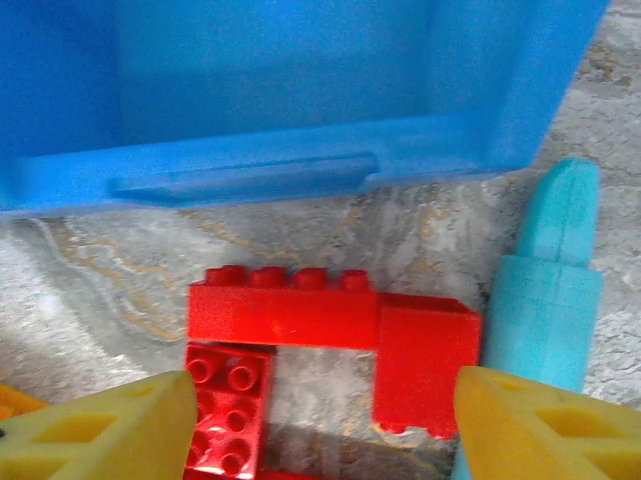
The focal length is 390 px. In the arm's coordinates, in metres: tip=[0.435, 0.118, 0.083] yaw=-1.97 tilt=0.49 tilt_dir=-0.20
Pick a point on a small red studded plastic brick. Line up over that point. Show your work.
Small red studded plastic brick: pixel (263, 307)
Going straight down, the gripper lands at: (336, 352)
Error right in the picture ≈ -0.024 m
Error up in the picture ≈ 0.015 m
Picture right, in the arm's axes = (cos(yaw), sin(yaw)) = (cos(-1.97), sin(-1.97)) = (-0.389, -0.921)
Picture up, in the arm's axes = (-sin(yaw), cos(yaw)) = (0.921, -0.389)
Move = error right × picture right + error up × picture up = -0.024 × (-0.389, -0.921) + 0.015 × (0.921, -0.389) = (0.023, 0.016) m
Target = tip + move = (0.435, 0.118) + (0.023, 0.016) = (0.458, 0.134) m
Distance to move = √(0.023² + 0.016²) = 0.028 m
Already lined up (within 0.02 m)? 0.028 ≥ 0.02, so no
